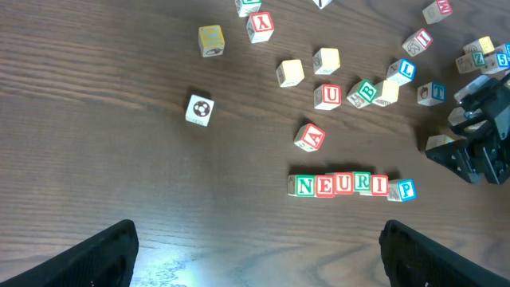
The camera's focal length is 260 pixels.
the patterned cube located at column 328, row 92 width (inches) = 1.5
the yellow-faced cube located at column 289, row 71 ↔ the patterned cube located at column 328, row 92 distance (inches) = 2.6
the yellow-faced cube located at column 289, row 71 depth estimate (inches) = 14.8
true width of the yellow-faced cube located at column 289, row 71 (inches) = 1.5
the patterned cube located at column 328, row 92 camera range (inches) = 15.2
